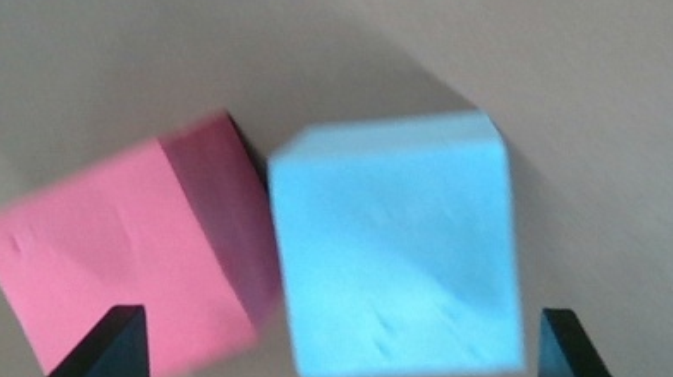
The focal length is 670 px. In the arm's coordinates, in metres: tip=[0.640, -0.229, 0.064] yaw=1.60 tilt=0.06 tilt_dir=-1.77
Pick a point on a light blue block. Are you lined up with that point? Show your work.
Light blue block: pixel (392, 211)
Spot straight below the gripper: (347, 330)
Offset right in the picture ≈ 0.012 m
Offset up in the picture ≈ 0.032 m
Picture right, in the arm's axes = (cos(yaw), sin(yaw)) = (cos(1.60), sin(1.60)) = (-0.029, 1.000)
Picture up, in the arm's axes = (-sin(yaw), cos(yaw)) = (-1.000, -0.029)
Move = offset right × picture right + offset up × picture up = 0.012 × (-0.029, 1.000) + 0.032 × (-1.000, -0.029) = (-0.032, 0.011) m
New position = tip + move = (0.640, -0.229) + (-0.032, 0.011) = (0.608, -0.218) m
Distance to move = √((-0.032)² + 0.011²) = 0.034 m
Lined up (within 0.02 m)? 0.034 ≥ 0.02, so no
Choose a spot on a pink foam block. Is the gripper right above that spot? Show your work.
Pink foam block: pixel (163, 228)
Spot straight below the gripper: (347, 330)
Offset right in the picture ≈ -0.048 m
Offset up in the picture ≈ 0.027 m
Picture right, in the arm's axes = (cos(yaw), sin(yaw)) = (cos(1.60), sin(1.60)) = (-0.029, 1.000)
Picture up, in the arm's axes = (-sin(yaw), cos(yaw)) = (-1.000, -0.029)
Move = offset right × picture right + offset up × picture up = -0.048 × (-0.029, 1.000) + 0.027 × (-1.000, -0.029) = (-0.026, -0.049) m
New position = tip + move = (0.640, -0.229) + (-0.026, -0.049) = (0.614, -0.278) m
Distance to move = √((-0.026)² + (-0.049)²) = 0.055 m
Lined up (within 0.02 m)? 0.055 ≥ 0.02, so no
